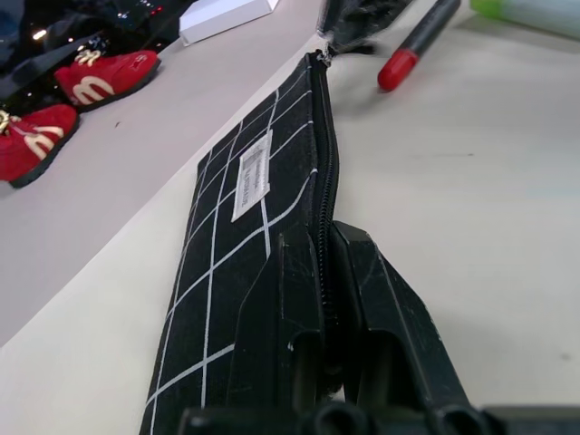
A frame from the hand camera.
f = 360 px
[request] is the small white label at column 251, row 175 further away than 400 mm from cam
Yes or no?
[reply] no
[request] What is the distance between the camera and point column 23, row 119 (millimetres)?
[reply] 482
[request] Checking: how far is point column 65, row 171 from my camera right now (millimetres)?
[reply] 427
[request] quick check: point column 298, row 297 or point column 131, row 63 closer to cam?
[reply] point column 298, row 297
[request] What depth does the camera see point column 292, row 314 at (millimetres)?
[reply] 63
[request] Measure the straight-line distance from point column 131, row 63 to the small white label at column 251, row 175. Give it in millimetres.
[reply] 457
[request] Could you check if point column 378, row 82 is closer to the camera than 110 mm? Yes or no?
[reply] no
